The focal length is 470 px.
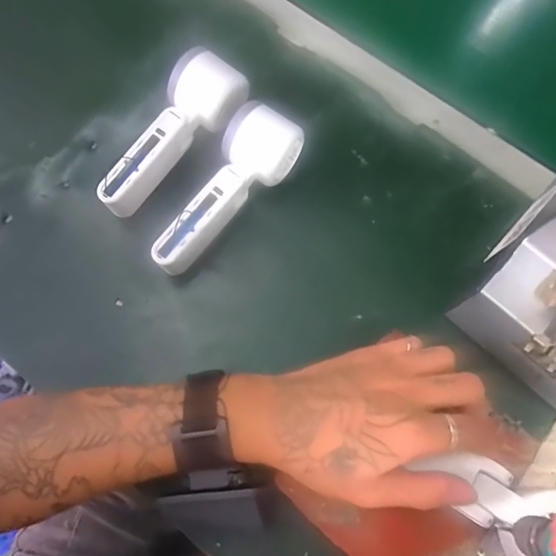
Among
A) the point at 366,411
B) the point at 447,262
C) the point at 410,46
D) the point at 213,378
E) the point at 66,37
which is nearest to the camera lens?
the point at 366,411

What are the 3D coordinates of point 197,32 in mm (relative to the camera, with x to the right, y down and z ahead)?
(-84, -256, 486)

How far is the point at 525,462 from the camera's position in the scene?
12.79 inches

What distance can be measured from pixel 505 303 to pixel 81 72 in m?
0.672

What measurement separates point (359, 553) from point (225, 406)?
0.135 metres

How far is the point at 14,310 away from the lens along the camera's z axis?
0.414 metres

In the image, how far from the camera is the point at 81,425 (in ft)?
0.944

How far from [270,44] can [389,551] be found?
1.489ft

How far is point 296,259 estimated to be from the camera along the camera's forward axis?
1.346ft

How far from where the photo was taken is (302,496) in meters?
0.313

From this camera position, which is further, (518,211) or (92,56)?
(92,56)

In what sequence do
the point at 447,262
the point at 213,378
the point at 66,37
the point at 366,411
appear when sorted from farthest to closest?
1. the point at 66,37
2. the point at 447,262
3. the point at 213,378
4. the point at 366,411

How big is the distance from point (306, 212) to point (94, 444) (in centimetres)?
25.2

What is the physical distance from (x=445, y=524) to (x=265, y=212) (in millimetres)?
276

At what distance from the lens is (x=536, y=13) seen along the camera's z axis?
1.430 metres

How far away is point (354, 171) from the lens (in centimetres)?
43.6

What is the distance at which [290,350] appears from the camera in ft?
1.288

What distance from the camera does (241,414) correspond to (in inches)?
11.44

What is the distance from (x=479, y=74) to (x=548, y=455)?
154.2cm

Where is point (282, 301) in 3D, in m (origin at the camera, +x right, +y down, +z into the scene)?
(0.004, 0.020, 0.403)

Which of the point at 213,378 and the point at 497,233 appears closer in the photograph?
the point at 213,378

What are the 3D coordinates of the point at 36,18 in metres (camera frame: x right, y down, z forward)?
(-0.321, -0.345, 0.618)

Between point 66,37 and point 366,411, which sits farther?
point 66,37
